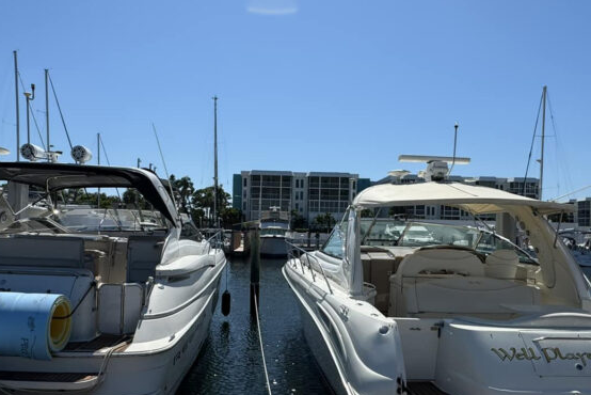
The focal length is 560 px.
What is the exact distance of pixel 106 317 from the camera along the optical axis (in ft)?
21.3

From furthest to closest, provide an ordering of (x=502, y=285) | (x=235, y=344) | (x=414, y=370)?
(x=235, y=344)
(x=502, y=285)
(x=414, y=370)

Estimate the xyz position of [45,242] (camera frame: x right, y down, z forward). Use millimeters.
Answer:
(-3202, 587, 7017)

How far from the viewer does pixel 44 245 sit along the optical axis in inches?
276

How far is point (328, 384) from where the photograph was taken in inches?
324

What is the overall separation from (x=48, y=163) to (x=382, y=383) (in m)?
5.37

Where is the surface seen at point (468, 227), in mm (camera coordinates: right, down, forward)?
(3148, 582, 10469)

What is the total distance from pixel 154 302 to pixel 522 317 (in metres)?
4.05

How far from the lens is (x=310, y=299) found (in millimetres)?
9167

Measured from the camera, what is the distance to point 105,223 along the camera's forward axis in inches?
510

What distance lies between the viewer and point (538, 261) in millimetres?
7957

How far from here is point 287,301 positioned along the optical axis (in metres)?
19.6

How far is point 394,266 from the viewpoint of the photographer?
340 inches

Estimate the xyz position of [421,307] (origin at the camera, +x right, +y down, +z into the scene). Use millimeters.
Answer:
(1524, 1355, 6862)

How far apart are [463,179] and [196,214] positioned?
206 ft

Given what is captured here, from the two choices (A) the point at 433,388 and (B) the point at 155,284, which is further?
(B) the point at 155,284

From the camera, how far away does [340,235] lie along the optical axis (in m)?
9.44

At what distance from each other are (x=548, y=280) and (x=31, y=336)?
6.28m

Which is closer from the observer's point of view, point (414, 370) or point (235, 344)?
point (414, 370)

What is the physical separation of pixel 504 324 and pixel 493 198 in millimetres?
1504

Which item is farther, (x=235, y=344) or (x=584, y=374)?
(x=235, y=344)

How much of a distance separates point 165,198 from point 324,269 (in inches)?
114

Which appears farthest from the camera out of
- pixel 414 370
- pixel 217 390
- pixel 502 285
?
pixel 217 390
